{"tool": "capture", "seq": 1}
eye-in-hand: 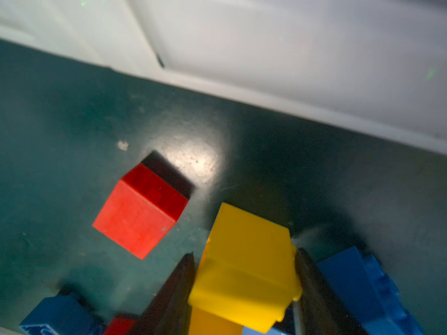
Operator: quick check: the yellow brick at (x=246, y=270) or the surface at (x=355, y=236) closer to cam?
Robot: The yellow brick at (x=246, y=270).
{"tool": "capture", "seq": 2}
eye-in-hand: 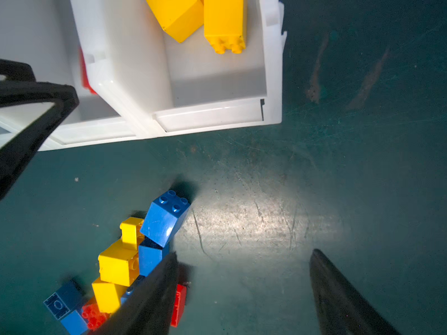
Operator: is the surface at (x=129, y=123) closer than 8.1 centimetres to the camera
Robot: No.
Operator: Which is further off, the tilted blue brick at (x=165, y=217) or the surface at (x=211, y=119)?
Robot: The tilted blue brick at (x=165, y=217).
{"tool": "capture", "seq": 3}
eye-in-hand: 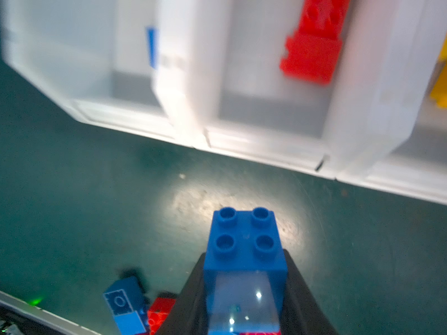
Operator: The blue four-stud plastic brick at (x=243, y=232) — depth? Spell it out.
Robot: Eight centimetres.
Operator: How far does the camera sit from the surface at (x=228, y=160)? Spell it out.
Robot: Twenty centimetres.
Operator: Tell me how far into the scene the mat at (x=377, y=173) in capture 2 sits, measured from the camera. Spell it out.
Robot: Seventeen centimetres.
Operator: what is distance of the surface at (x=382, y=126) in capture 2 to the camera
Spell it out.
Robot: Sixteen centimetres.
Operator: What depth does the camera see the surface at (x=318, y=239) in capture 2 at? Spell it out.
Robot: Twenty centimetres.
